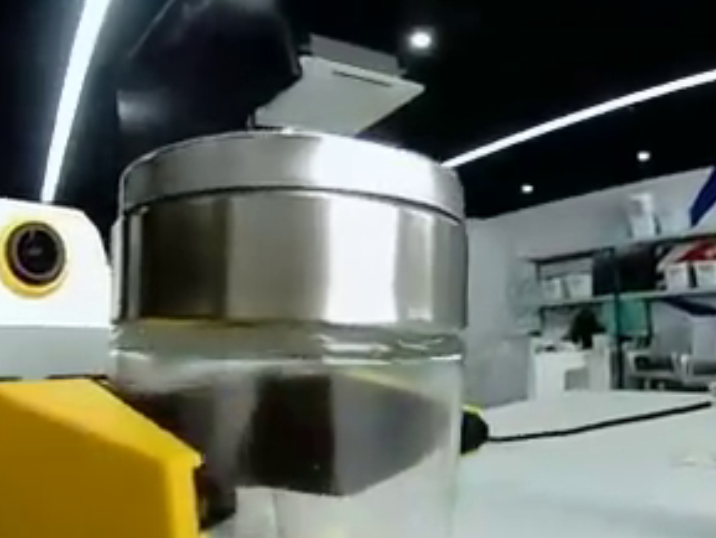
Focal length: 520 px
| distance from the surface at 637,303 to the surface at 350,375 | 163.7 inches |
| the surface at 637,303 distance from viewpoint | 142.4 inches |
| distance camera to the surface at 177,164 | 2.6 inches |
